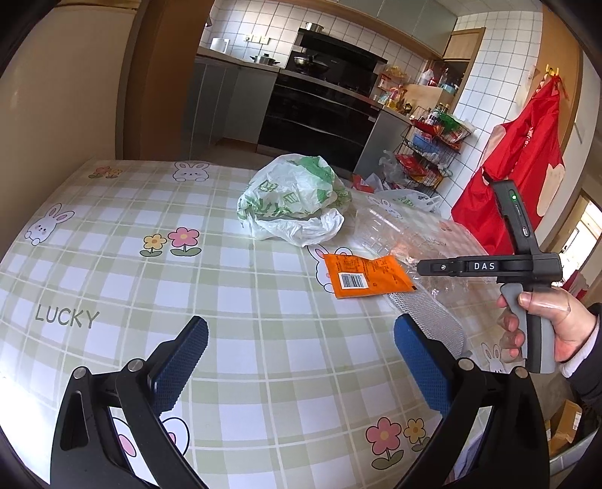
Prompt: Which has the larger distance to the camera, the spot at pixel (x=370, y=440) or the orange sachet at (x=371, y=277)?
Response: orange sachet at (x=371, y=277)

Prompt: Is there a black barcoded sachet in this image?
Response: No

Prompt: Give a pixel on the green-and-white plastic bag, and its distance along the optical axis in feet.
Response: (x=294, y=201), 1 ft

